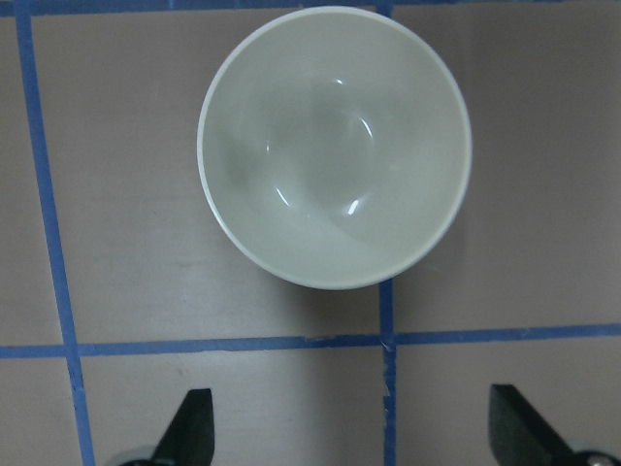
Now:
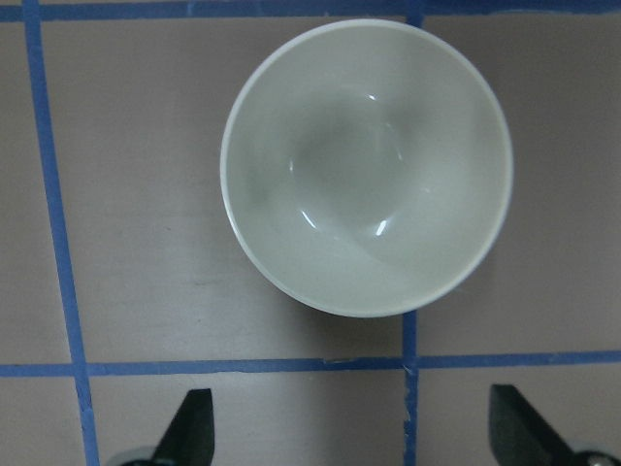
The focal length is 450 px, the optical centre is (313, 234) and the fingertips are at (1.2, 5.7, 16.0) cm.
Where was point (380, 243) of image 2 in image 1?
[353, 221]
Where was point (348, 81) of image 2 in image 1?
[320, 66]
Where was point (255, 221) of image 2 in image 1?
[234, 203]
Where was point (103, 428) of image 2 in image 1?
[94, 406]
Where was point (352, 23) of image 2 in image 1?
[317, 10]
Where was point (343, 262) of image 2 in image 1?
[318, 239]
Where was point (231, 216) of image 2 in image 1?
[209, 197]
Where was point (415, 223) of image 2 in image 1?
[385, 201]
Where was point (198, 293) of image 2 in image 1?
[183, 274]
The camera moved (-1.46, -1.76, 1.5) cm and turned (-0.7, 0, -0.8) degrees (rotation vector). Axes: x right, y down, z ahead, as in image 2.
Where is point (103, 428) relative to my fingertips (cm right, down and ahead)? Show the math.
Same point in image 1: (94, 406)
Lens distortion: small
Corrected for the turn = (94, 406) rotated by (0.7, 0, 0.8) degrees = (93, 397)
Shift in y = 397 - 428 = -31 px
Pixels from centre = 397 - 234 = 163 px
Depth = (focal length * move down - pixels from centre * move ahead) / shift = (450 * (-1.76) - 163 * 1.5) / (-31) = (-792 - 244.5) / (-31) = -1036.5 / (-31) = 33.4 cm
Right of the camera = (x - centre x) * depth / focal length = (103 - 313) * 33.4 / 450 = -15.6 cm
Down from the camera = (y - centre y) * depth / focal length = (428 - 234) * 33.4 / 450 = 14.4 cm
From the fingertips = (right, down, depth) - fingertips = (-15.6, 14.4, 33.4) - (1.2, 5.7, 16.0) = (-16.8, 8.7, 17.4) cm
Between the fingers? no
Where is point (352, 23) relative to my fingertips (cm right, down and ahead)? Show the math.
Same point in image 1: (317, 10)
Lens distortion: small
Corrected for the turn = (317, 10) rotated by (0.7, 0, 0.8) degrees = (320, 3)
Shift in x = 320 - 352 = -32 px
Pixels from centre = 320 - 313 = 7 px
Depth = (focal length * move right - pixels from centre * move ahead) / shift = (450 * (-1.46) - 7 * 1.5) / (-32) = (-657 - 10.5) / (-32) = -667.5 / (-32) = 20.9 cm
Right of the camera = (x - centre x) * depth / focal length = (352 - 313) * 20.9 / 450 = 1.8 cm
Down from the camera = (y - centre y) * depth / focal length = (23 - 234) * 20.9 / 450 = -9.8 cm
From the fingertips = (right, down, depth) - fingertips = (1.8, -9.8, 20.9) - (1.2, 5.7, 16.0) = (0.6, -15.5, 4.9) cm
Between the fingers? no
